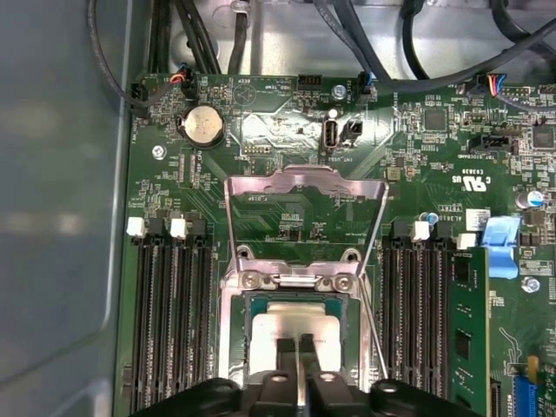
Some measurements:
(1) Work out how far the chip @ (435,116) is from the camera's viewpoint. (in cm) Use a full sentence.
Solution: The distance between the lens and the chip @ (435,116) is 18.3 cm.
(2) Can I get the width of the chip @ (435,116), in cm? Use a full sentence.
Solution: Edge to edge, the chip @ (435,116) spans 1.2 cm.
